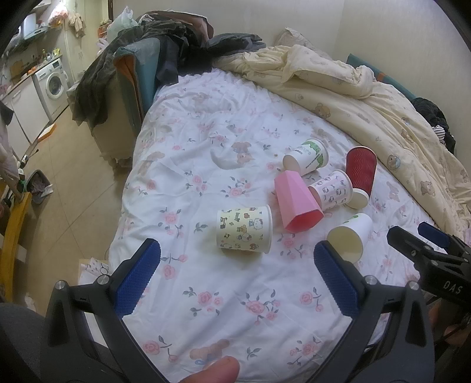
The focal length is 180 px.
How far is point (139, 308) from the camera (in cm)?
16.4
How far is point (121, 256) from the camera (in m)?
0.210
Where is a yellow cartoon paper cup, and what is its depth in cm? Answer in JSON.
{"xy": [244, 228], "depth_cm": 22.4}
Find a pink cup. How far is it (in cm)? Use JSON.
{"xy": [300, 209], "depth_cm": 25.3}
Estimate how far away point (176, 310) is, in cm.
18.2
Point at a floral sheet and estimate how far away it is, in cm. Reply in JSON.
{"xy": [215, 137], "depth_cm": 40.1}
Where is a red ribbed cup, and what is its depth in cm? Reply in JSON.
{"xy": [360, 171], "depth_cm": 32.5}
